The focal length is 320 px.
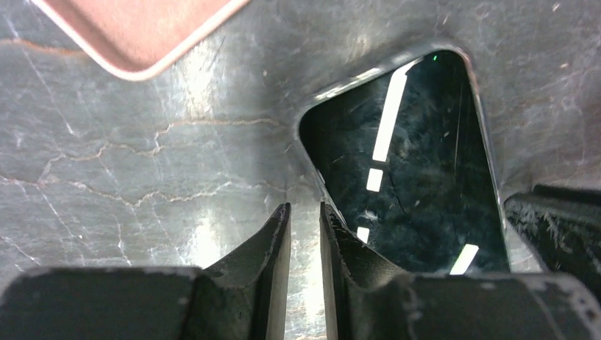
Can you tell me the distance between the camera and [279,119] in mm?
135

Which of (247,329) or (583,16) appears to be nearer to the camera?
(247,329)

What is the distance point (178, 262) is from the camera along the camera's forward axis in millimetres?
169

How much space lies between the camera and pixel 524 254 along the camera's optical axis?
0.599ft

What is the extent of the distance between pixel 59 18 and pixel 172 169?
6.6 centimetres

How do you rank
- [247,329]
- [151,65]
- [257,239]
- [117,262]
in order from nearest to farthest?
[247,329] < [257,239] < [151,65] < [117,262]

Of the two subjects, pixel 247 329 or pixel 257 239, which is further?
pixel 257 239

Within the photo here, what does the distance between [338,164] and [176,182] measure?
0.07 metres

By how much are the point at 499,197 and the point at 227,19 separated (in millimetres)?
154

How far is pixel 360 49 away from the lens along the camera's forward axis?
124 mm

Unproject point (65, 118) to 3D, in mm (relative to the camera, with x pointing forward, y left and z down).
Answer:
(128, 94, -21)

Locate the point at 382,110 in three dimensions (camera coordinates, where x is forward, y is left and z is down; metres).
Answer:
(0.134, -0.035, -0.025)

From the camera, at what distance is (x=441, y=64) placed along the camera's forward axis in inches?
5.03

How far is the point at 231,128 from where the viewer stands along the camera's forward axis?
136 mm

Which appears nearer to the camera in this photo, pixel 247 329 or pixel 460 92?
pixel 247 329

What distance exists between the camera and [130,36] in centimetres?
11.4

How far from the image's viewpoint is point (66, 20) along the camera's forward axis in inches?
4.05

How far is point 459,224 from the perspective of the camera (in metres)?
0.16

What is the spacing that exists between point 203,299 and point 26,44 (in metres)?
0.13

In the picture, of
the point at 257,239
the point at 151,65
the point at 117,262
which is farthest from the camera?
the point at 117,262

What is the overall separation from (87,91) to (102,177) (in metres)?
0.04

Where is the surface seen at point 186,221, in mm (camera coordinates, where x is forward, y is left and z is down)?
(157, 56, 26)

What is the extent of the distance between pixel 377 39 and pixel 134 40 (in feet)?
0.29
